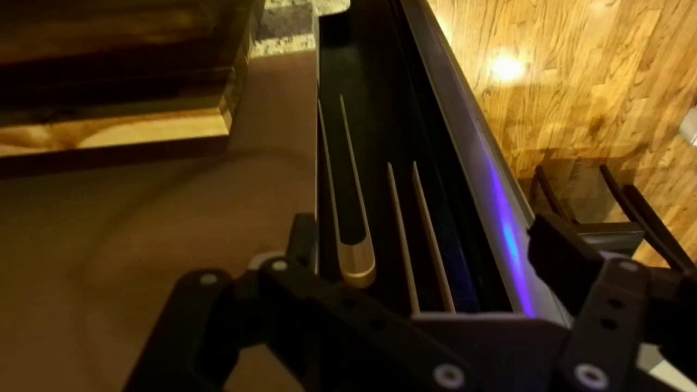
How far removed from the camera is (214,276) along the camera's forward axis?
0.11 m

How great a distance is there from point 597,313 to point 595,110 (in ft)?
7.55

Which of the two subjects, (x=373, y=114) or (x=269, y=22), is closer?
(x=373, y=114)

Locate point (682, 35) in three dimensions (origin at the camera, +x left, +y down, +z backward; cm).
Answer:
(-143.9, -70.5, -173.9)

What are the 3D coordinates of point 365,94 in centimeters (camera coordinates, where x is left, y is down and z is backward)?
(-1.6, -12.0, -46.7)

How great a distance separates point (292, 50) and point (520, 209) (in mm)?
339

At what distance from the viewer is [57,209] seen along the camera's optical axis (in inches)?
13.09

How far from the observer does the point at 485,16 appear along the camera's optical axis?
5.217 ft

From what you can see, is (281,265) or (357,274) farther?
(357,274)

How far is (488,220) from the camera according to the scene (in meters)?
0.32

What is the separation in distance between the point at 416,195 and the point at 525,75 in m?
1.75

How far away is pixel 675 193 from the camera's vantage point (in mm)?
2577

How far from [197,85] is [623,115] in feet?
7.63

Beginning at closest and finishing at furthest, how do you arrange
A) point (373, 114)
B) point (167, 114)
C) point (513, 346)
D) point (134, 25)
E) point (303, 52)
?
point (513, 346), point (134, 25), point (167, 114), point (373, 114), point (303, 52)

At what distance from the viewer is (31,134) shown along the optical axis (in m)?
0.30

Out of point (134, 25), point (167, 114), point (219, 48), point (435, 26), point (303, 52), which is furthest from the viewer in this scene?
point (435, 26)

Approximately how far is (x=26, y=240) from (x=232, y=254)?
0.552 ft

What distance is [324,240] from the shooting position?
0.30 meters

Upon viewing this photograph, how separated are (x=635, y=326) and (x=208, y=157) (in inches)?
13.74

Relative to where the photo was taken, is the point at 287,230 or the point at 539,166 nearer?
the point at 287,230

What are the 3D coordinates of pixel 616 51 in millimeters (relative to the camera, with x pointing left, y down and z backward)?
(-1172, -644, -1767)

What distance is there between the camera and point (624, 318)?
0.286ft

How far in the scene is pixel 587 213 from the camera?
2656 mm
